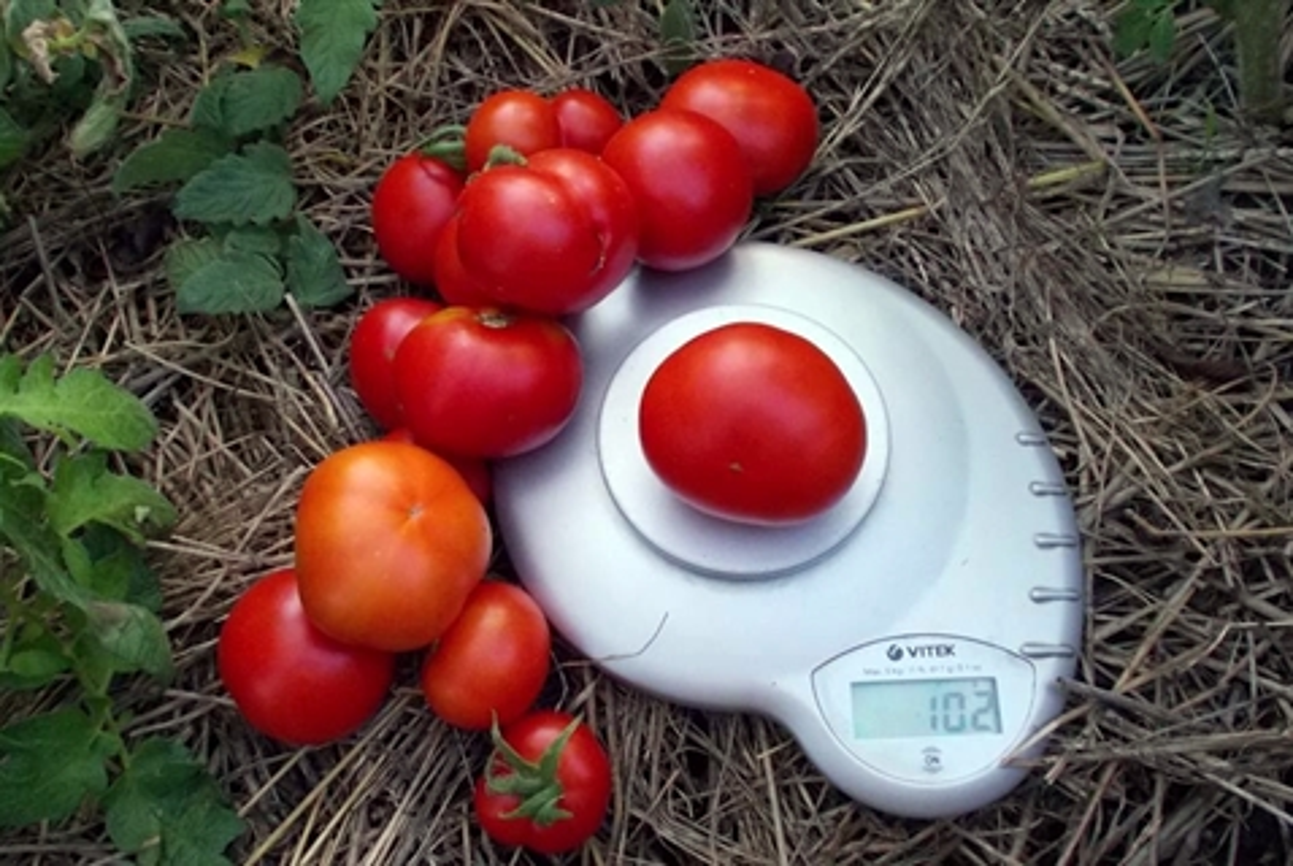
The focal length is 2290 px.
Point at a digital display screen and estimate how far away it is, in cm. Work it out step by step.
Position in the image: (926, 707)
Edges: (853, 710), (999, 704)
Size in the image = sqrt((999 - 853)^2 + (710 - 704)^2) = 146 px
Real size ≈ 4.3 cm
Depth = focal length * real size / size in the image = 2290 * 4.3 / 146 = 67.4 cm
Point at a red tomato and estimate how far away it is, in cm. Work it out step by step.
Position in the image: (753, 426)
Edges: (642, 393), (861, 458)
Size in the image = sqrt((861 - 642)^2 + (458 - 393)^2) = 228 px
Real size ≈ 6.5 cm
Depth = focal length * real size / size in the image = 2290 * 6.5 / 228 = 65.3 cm
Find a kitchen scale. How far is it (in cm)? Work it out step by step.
Position in the image: (831, 591)
Edges: (572, 326), (1059, 699)
Size in the image = sqrt((1059 - 572)^2 + (699 - 326)^2) = 613 px
Real size ≈ 18.3 cm
Depth = focal length * real size / size in the image = 2290 * 18.3 / 613 = 68.4 cm
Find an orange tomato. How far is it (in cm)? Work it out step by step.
Position in the image: (388, 545)
Edges: (382, 648), (393, 442)
Size in the image = sqrt((393 - 382)^2 + (648 - 442)^2) = 206 px
Real size ≈ 5.8 cm
Depth = focal length * real size / size in the image = 2290 * 5.8 / 206 = 64.5 cm
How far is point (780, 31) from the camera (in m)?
0.770
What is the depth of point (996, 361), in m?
0.723
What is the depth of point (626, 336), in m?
0.711
